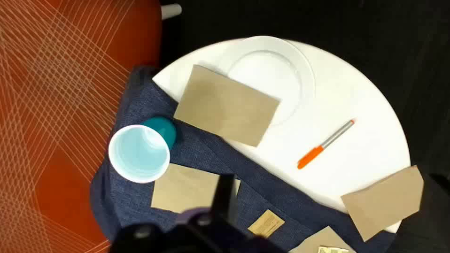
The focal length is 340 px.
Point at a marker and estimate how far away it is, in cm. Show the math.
Position in the image: (324, 145)
Edges: (297, 167), (354, 121)
Size in pixels = sqrt((354 - 297)**2 + (167 - 121)**2) = 73 px
Real size ~ 13.6 cm
Depth = focal length * real size / size in pixels = 340 * 13.6 / 73 = 63.3 cm
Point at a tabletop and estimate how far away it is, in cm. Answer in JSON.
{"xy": [359, 92], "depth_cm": 62.1}
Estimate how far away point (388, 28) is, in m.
1.261
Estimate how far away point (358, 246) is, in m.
0.726
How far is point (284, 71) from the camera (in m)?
0.608
